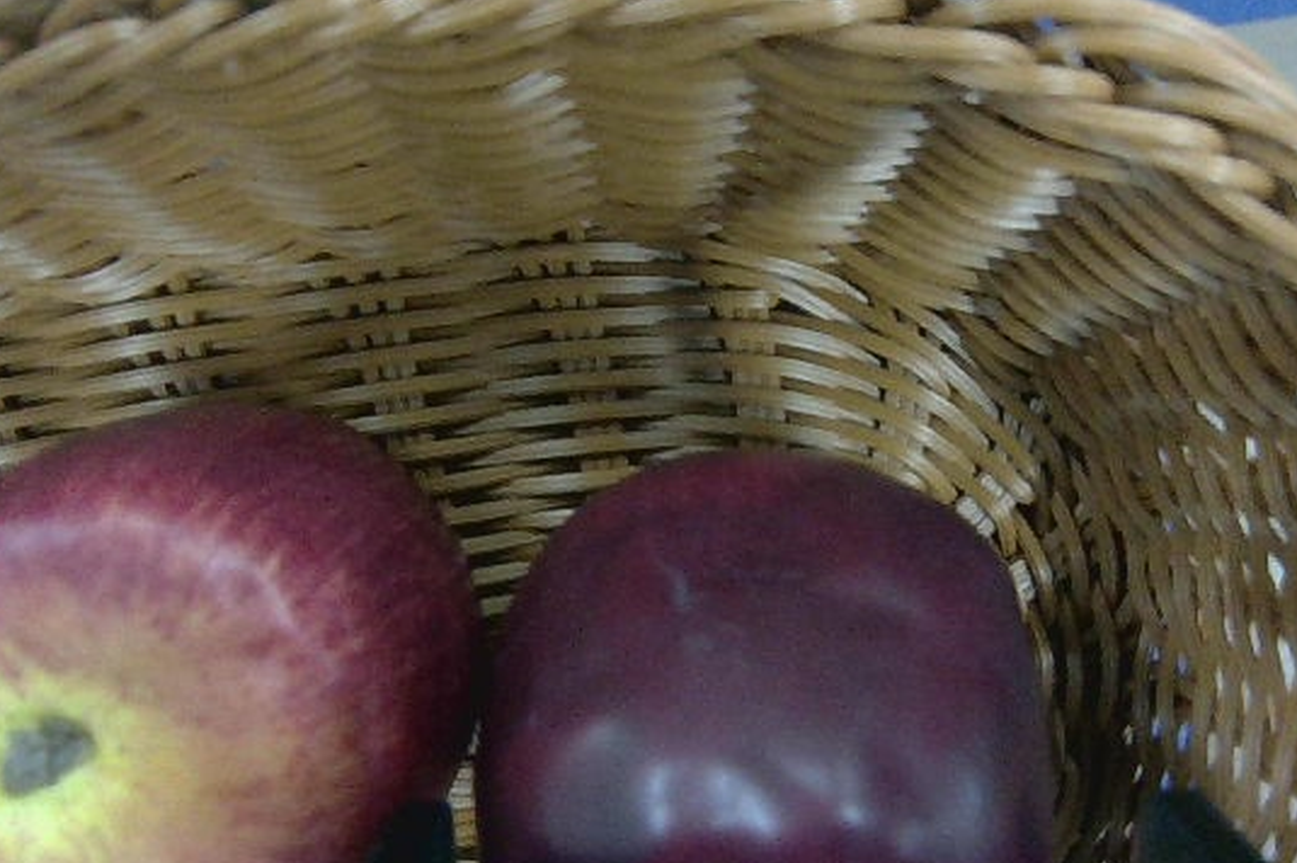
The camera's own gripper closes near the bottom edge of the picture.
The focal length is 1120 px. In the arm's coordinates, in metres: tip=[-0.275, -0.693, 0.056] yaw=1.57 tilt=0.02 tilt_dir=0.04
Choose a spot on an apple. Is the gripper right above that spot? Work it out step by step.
Apple: pixel (204, 621)
Going straight down, the gripper lands at: (777, 724)
Error right in the image ~ -0.067 m
Error up in the image ~ 0.041 m
Image right, in the arm's axes = (cos(yaw), sin(yaw)) = (cos(1.57), sin(1.57)) = (0.001, 1.000)
Image up, in the arm's axes = (-sin(yaw), cos(yaw)) = (-1.000, 0.001)
Move = error right * image right + error up * image up = -0.067 * (0.001, 1.000) + 0.041 * (-1.000, 0.001) = (-0.041, -0.067) m
New position = tip + move = (-0.275, -0.693) + (-0.041, -0.067) = (-0.316, -0.760) m
Distance to move = sqrt((-0.041)**2 + (-0.067)**2) = 0.079 m
Lined up (within 0.02 m)? 0.079 >= 0.02, so no
